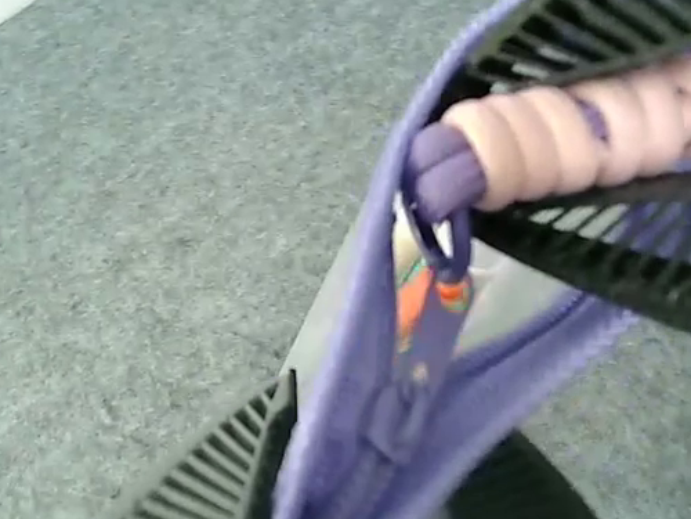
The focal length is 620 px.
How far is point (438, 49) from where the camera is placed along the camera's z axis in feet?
1.235

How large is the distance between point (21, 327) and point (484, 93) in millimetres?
318

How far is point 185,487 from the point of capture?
9.6 cm

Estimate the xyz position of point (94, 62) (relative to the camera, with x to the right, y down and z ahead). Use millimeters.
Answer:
(-163, -127, 416)

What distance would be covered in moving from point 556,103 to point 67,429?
0.985 feet

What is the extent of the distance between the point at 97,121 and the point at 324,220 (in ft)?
0.542

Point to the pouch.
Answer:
[368,371]

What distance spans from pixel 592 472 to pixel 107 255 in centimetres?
27.0

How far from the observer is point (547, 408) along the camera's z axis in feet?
0.922

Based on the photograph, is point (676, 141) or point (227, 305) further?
point (227, 305)

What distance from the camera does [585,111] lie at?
80 mm

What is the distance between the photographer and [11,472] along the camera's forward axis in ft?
0.994

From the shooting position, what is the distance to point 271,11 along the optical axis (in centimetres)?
41.1

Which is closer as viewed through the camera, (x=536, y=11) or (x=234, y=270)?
(x=536, y=11)

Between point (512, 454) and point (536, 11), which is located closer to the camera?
point (536, 11)

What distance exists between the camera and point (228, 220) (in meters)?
0.347

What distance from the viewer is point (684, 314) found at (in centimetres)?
8.1

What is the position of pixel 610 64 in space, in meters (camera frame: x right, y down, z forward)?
(0.033, -0.024, 0.079)
